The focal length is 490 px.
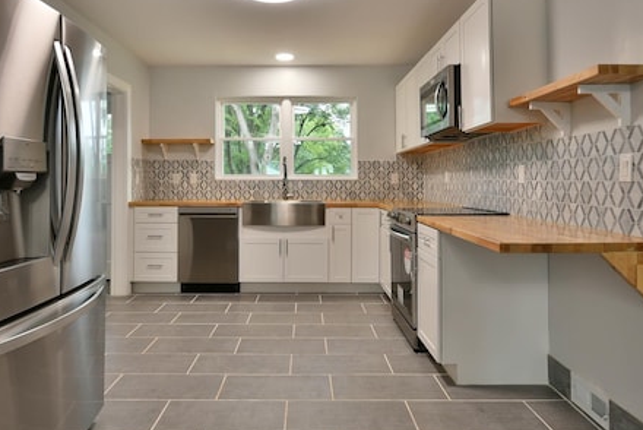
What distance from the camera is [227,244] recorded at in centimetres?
495

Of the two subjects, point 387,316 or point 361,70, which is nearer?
point 387,316

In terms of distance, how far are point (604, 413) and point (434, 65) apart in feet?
8.10

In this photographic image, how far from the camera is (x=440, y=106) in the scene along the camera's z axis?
3.24 metres

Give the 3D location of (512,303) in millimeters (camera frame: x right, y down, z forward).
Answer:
(1019, 471, 2650)

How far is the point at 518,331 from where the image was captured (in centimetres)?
265

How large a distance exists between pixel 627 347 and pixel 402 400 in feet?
3.36

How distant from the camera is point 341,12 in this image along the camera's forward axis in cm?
365

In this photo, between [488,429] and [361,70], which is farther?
[361,70]

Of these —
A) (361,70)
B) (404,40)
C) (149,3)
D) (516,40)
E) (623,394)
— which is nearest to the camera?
(623,394)

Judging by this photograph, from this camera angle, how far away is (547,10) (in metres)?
2.59

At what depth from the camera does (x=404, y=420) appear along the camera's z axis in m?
2.25

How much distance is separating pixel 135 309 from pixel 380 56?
10.9 ft

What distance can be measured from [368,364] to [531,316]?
3.13ft

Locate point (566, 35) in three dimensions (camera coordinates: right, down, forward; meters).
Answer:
(1.22, -0.89, 2.42)

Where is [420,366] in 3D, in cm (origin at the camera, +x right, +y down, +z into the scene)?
(58, 88, 292)

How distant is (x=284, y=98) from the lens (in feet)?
17.8

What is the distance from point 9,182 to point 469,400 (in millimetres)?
2188

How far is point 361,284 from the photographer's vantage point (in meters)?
5.03

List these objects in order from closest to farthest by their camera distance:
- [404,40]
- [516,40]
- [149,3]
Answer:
[516,40], [149,3], [404,40]

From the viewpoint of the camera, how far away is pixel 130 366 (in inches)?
114

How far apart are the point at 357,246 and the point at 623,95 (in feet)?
10.5
